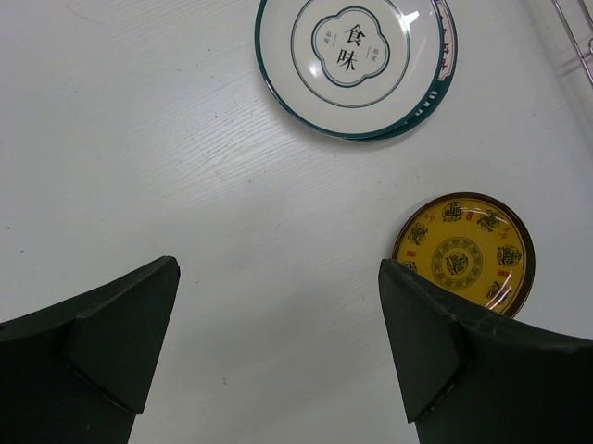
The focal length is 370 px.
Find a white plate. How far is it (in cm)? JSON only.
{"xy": [350, 68], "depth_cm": 35.3}
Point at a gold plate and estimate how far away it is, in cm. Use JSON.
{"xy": [466, 242], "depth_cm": 37.4}
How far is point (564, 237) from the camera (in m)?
0.388
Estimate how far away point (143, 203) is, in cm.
36.7
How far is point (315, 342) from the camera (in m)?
0.382
